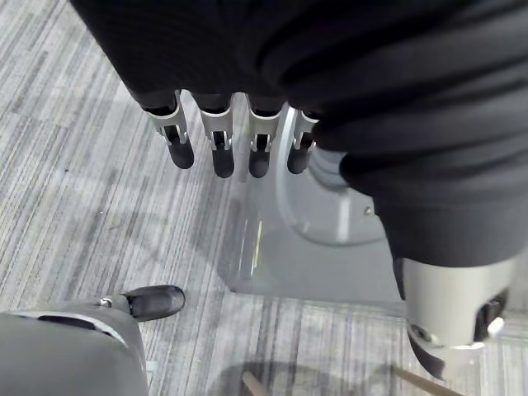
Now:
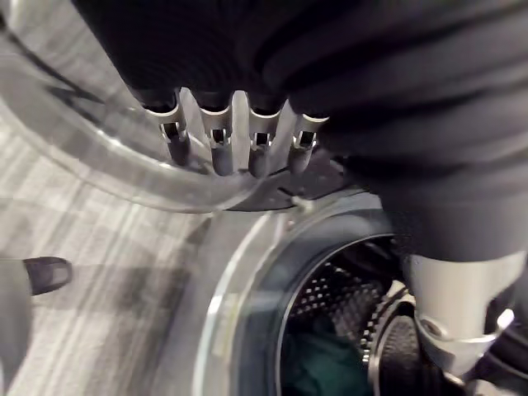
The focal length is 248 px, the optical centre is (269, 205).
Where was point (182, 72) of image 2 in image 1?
on the gripper
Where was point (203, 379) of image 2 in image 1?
hidden
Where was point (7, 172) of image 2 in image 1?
hidden
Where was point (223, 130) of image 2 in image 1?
on the gripper
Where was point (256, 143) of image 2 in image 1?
on the gripper
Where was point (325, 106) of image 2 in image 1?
on the gripper
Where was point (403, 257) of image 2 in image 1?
on the gripper
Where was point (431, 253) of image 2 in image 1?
on the gripper
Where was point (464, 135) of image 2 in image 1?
on the gripper
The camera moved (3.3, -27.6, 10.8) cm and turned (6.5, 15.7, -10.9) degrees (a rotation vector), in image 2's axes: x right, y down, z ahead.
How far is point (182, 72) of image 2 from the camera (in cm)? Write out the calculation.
Match in image 1: it moves with the camera, so can't triangulate
Estimated depth ≈ 7.5 cm
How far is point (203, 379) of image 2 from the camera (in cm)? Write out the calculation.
Match in image 1: hidden, so can't triangulate
Estimated depth ≈ 34.6 cm
